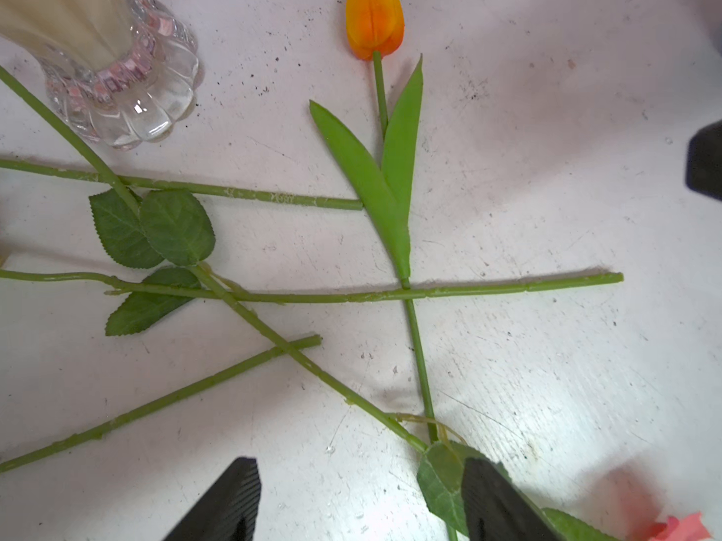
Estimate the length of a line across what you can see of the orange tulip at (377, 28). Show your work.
Physical span: about 3.4 cm
Opposite edges: (346, 28), (404, 28)
Span in the image = 404 - 346 = 58 px
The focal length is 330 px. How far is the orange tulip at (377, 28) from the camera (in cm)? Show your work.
Depth = focal length * physical span / span in the image = 330 * 3.4 / 58 = 19.3 cm
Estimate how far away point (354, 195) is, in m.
0.201
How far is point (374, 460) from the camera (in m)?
0.185
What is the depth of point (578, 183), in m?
0.205
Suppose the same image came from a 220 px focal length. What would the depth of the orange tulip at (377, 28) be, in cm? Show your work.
Depth = focal length * physical span / span in the image = 220 * 3.4 / 58 = 12.9 cm
